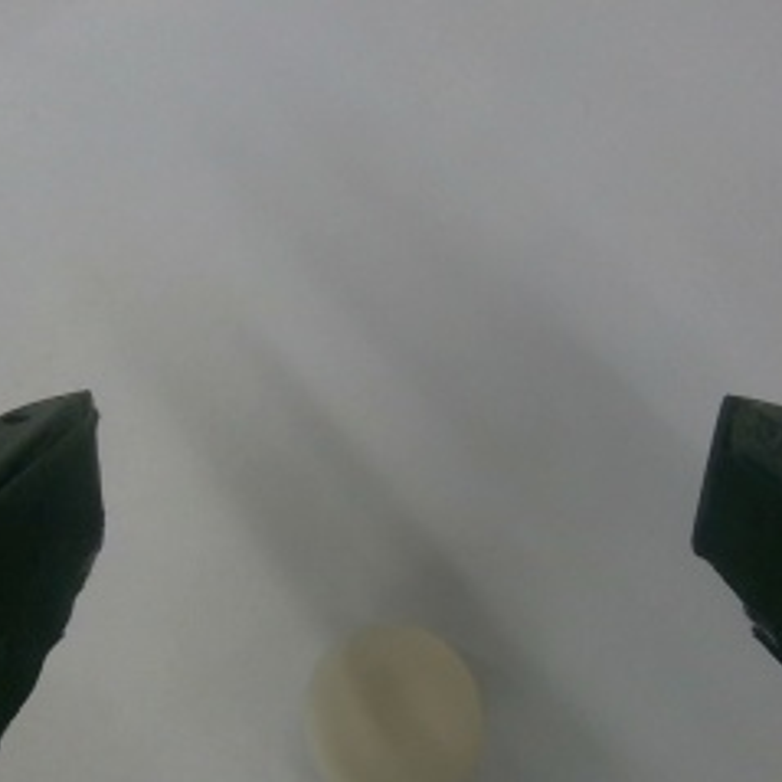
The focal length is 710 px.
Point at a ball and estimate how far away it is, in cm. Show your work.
Position in the image: (394, 708)
Opposite edges: (309, 703), (482, 703)
Size in pixels = 482 - 309 = 173 px
Real size ≈ 3.7 cm
Distance = focal length * real size / size in pixels = 710 * 3.7 / 173 = 15.2 cm
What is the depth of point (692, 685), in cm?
17.9
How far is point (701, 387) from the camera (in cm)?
20.3
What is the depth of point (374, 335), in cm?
21.1
